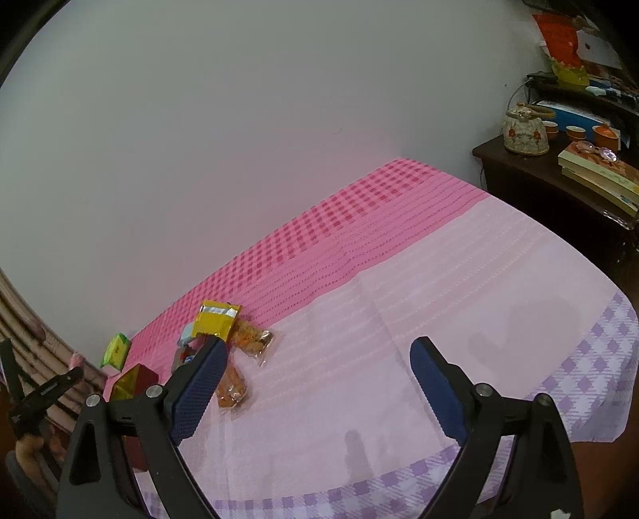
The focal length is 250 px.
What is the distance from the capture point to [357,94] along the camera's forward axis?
43.7 cm

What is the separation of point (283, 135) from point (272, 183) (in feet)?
0.37

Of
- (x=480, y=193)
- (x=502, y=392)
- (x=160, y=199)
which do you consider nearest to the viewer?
(x=502, y=392)

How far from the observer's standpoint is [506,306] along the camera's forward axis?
0.19 m

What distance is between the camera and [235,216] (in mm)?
550

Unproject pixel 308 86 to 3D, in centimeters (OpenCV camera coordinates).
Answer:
(-2.3, -39.3, 41.3)

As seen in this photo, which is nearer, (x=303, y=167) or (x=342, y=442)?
(x=342, y=442)

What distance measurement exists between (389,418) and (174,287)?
0.65 m

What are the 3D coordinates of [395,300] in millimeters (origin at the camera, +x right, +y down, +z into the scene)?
(87, 33, 270)

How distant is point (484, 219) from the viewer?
272mm

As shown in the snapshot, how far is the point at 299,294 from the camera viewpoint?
1.207 feet

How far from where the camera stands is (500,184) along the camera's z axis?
0.50 metres

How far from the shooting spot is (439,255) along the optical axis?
277mm

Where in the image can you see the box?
(129,385)

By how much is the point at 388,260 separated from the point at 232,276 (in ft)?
1.18

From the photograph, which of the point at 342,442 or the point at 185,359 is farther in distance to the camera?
the point at 185,359

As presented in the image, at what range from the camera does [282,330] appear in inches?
13.09

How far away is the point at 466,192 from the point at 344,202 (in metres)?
0.26
